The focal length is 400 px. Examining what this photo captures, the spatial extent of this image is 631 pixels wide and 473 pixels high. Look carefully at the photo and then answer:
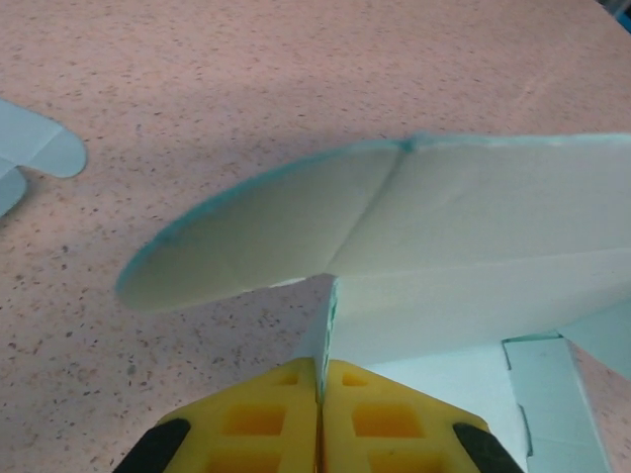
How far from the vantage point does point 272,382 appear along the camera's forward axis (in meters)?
0.077

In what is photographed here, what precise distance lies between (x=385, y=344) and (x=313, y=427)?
9.9 cm

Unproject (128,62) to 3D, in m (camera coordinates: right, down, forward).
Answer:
(-0.150, -0.140, 0.313)

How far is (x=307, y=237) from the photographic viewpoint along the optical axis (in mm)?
72

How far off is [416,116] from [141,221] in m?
0.244

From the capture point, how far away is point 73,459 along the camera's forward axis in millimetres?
183

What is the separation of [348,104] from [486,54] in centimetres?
19.8

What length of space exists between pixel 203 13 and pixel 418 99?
0.702ft

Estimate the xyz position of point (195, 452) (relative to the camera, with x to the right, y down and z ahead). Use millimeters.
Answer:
(-17, 31, 56)

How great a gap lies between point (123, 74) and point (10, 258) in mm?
164

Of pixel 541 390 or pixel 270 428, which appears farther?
pixel 541 390

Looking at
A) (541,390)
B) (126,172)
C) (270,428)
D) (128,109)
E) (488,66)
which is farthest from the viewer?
(488,66)

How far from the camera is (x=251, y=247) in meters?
0.072

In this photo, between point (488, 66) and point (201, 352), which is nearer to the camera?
point (201, 352)

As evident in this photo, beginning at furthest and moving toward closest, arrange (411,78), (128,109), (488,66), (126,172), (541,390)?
(488,66), (411,78), (128,109), (126,172), (541,390)

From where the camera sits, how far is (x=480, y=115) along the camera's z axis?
36.8 cm

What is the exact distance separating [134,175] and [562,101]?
0.419 metres

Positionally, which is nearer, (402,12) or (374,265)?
(374,265)

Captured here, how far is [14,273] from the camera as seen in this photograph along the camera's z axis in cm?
21.8

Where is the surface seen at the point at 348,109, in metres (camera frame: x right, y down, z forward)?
(0.028, -0.108, 0.336)

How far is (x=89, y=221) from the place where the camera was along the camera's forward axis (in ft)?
0.792

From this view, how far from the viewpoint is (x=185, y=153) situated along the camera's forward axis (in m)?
0.281

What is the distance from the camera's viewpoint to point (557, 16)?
500mm
